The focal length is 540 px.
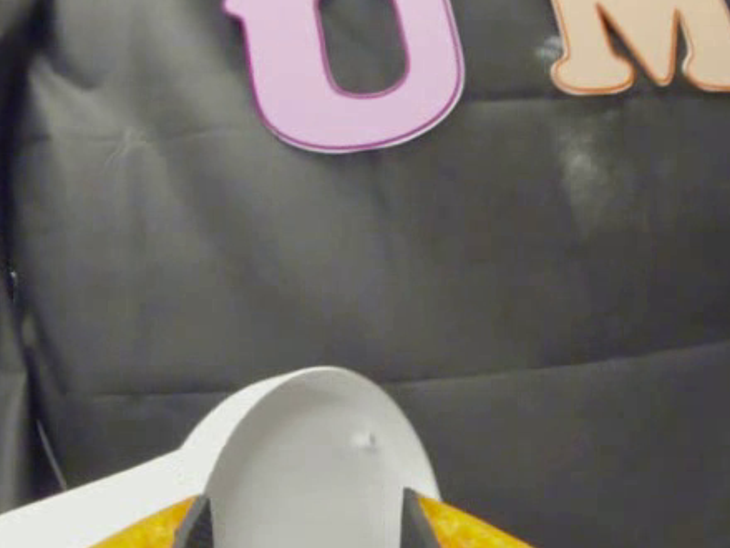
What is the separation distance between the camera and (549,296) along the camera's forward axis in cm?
62.6

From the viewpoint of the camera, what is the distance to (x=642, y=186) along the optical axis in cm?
60.4

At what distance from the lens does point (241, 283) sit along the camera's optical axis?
2.163 ft

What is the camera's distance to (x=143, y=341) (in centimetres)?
65.3

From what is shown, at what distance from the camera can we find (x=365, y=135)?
0.639m

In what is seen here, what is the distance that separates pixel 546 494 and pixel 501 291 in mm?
308

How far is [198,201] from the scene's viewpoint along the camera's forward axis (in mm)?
663

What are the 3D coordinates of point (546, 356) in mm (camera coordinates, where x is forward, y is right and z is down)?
(628, 222, 112)

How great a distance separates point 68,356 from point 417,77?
61.6cm

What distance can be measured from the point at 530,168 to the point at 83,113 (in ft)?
1.960

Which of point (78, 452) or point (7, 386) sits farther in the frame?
point (78, 452)

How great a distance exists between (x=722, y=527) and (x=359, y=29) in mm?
951

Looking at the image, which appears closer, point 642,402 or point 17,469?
point 17,469

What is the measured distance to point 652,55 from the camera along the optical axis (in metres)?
0.576

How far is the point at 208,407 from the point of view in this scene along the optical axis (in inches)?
25.73

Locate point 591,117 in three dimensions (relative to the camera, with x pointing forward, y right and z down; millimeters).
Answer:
(605, 282, -222)

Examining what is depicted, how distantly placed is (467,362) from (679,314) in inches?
11.29

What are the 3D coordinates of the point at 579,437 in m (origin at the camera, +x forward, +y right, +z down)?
(0.622, 0.276, 0.232)

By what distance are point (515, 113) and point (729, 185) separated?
1.012ft

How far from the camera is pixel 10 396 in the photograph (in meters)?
0.552
